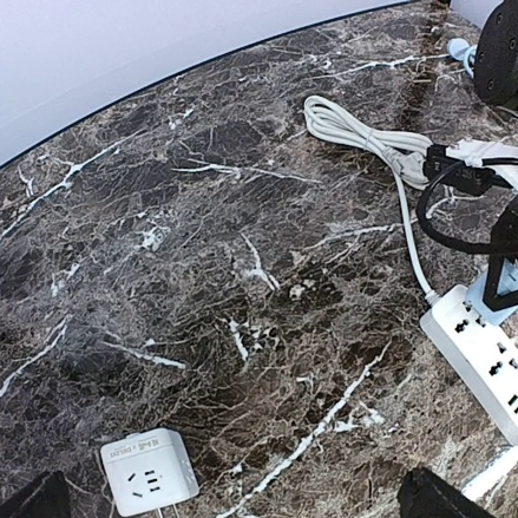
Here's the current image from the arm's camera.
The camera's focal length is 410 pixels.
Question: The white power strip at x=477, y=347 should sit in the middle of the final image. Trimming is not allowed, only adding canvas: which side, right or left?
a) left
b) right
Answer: b) right

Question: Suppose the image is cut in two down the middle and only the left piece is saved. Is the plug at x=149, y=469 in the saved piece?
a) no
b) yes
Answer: b) yes

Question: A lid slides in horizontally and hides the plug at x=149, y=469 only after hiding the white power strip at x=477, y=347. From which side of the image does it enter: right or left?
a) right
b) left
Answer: a) right

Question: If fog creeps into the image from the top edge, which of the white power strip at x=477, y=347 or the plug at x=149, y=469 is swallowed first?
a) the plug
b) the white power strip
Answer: b) the white power strip

